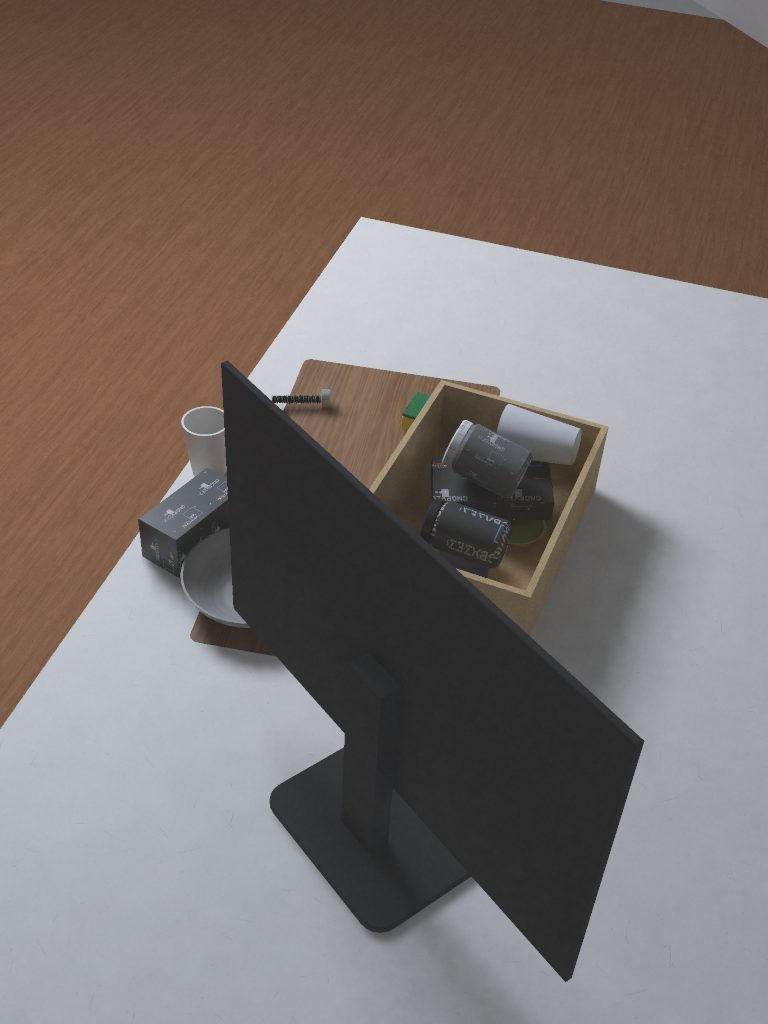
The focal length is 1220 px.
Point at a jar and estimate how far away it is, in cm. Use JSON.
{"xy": [466, 532], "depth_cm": 161.1}
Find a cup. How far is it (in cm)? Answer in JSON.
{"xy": [205, 439], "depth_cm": 175.9}
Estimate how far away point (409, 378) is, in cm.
204.4
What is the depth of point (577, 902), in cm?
107.0
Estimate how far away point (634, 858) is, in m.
1.379
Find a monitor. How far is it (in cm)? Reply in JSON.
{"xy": [416, 702], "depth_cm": 117.6}
